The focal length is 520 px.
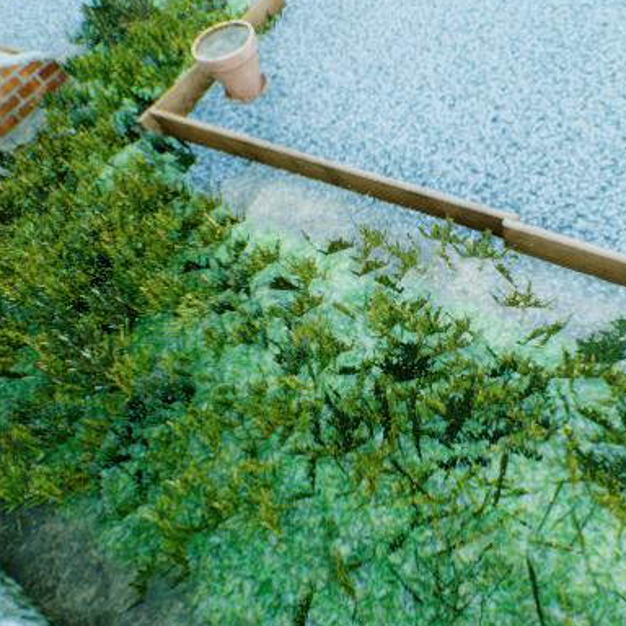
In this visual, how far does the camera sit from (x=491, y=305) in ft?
9.49

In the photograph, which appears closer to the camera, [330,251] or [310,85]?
[330,251]

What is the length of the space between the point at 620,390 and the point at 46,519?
313cm

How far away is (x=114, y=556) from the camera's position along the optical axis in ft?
9.62

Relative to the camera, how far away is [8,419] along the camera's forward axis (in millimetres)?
3366

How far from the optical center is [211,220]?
12.2 ft

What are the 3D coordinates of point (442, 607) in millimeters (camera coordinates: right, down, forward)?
(585, 1298, 2290)

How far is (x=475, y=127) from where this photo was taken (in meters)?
3.39

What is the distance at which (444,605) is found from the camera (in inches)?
90.2

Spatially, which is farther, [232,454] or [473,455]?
[232,454]

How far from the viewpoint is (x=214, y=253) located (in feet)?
12.4

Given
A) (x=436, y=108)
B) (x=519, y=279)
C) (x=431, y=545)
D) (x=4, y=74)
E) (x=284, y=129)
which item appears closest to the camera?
(x=431, y=545)

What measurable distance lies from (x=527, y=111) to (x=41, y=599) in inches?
157

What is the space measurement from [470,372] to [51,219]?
341 centimetres

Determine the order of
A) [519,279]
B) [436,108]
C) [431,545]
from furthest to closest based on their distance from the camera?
[436,108], [519,279], [431,545]

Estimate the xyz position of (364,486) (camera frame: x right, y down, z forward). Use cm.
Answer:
(28, 88, 266)

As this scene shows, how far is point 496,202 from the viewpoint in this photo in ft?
10.2

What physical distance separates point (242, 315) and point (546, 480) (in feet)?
6.29

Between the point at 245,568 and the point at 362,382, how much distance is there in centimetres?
107

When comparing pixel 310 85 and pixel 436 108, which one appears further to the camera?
pixel 310 85

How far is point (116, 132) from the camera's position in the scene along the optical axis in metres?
4.83

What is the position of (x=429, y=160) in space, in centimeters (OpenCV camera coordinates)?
(81, -104, 344)

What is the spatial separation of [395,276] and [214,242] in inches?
53.8
